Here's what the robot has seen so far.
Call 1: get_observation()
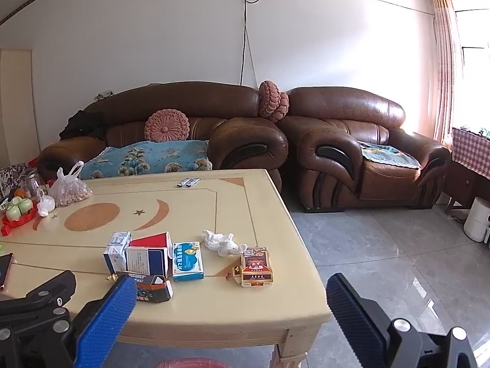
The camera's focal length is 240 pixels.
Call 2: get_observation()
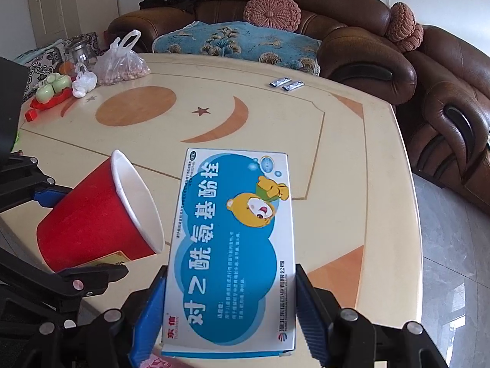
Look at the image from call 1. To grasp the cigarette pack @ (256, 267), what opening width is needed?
0.071 m, roughly.
